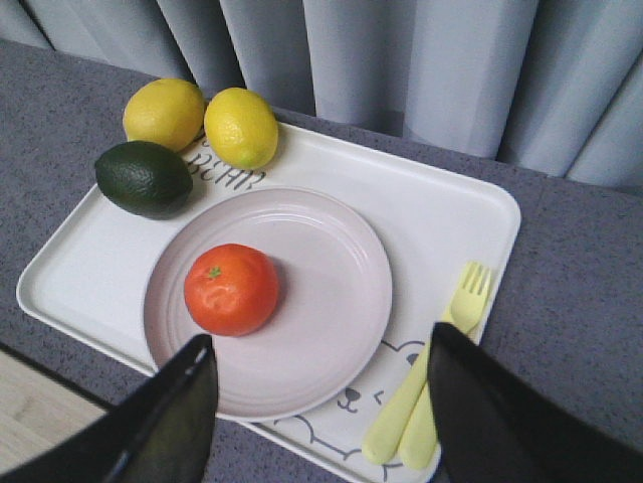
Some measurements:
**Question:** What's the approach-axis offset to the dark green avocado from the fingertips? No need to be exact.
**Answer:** approx. 30 cm

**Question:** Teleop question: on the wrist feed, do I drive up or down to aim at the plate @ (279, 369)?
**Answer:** down

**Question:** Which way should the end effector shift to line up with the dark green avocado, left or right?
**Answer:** left

